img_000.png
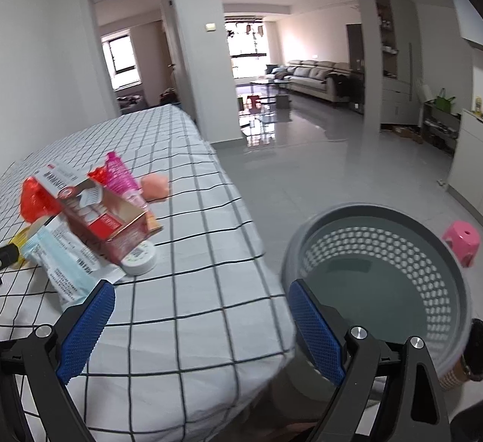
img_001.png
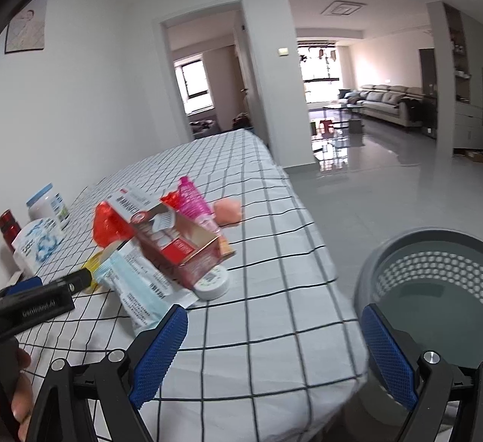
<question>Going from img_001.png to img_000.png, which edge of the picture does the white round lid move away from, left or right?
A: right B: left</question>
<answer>A</answer>
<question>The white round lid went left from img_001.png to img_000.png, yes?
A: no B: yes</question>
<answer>B</answer>
